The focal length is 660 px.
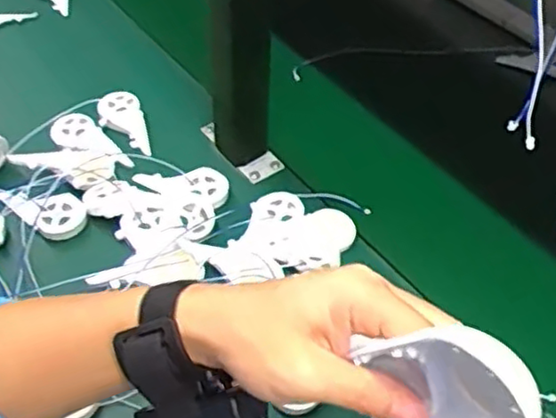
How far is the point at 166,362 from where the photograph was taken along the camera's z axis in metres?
0.326

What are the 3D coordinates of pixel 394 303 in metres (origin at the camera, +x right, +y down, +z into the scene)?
(0.052, 0.042, 0.296)

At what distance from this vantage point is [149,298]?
34.1 centimetres

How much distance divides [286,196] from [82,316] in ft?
0.987

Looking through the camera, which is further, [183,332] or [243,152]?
[243,152]

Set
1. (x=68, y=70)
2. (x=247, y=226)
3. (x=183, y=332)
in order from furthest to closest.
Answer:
1. (x=68, y=70)
2. (x=247, y=226)
3. (x=183, y=332)

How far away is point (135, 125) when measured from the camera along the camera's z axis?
2.329 ft

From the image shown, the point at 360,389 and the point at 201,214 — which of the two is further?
the point at 201,214

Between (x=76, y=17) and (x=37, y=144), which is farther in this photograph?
(x=76, y=17)

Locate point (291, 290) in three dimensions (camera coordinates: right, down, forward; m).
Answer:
(0.006, 0.038, 0.312)

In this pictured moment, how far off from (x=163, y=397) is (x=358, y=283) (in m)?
0.116

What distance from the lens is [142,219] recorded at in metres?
0.606

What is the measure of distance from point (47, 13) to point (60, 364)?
0.626 m

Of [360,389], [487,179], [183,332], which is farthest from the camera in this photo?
[487,179]

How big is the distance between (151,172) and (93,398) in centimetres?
32.3

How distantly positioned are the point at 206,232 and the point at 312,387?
0.323 m

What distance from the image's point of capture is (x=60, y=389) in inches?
14.16

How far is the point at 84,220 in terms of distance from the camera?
60.7cm

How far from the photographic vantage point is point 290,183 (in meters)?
0.667

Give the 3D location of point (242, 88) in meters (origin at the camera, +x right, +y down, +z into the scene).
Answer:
(-0.035, -0.117, 0.641)

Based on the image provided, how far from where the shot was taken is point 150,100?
0.781 metres

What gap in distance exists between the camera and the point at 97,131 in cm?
69.6

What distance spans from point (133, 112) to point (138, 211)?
153 millimetres
